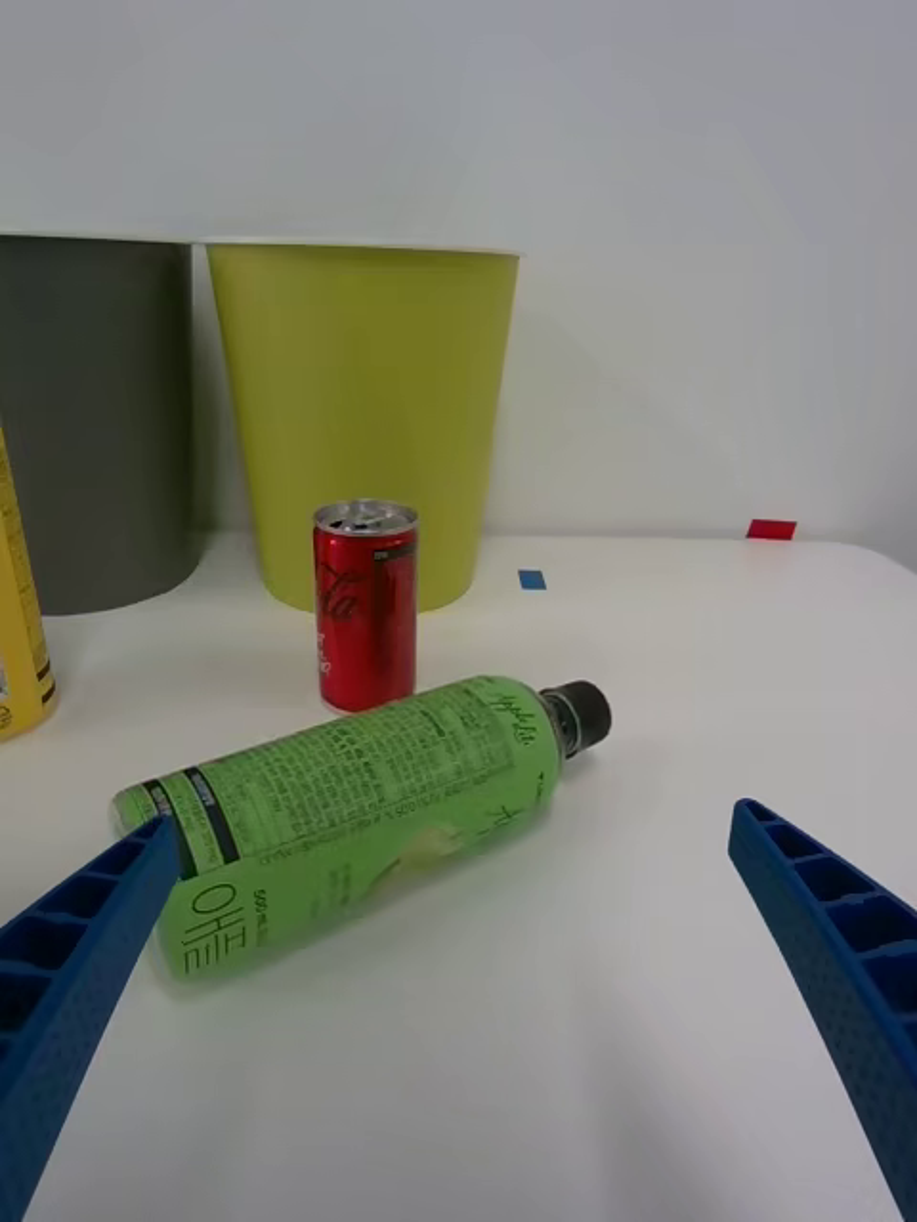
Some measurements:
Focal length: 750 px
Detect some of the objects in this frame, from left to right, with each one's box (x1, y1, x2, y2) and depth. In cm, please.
- dark gray bin: [0, 237, 197, 615], 44.4 cm
- green plastic bottle: [115, 676, 611, 980], 23.8 cm
- yellow container: [208, 244, 518, 609], 42.1 cm
- red soda can: [313, 500, 416, 712], 35.2 cm
- blue tape piece: [518, 569, 546, 590], 57.7 cm
- red tape piece: [747, 519, 797, 540], 69.2 cm

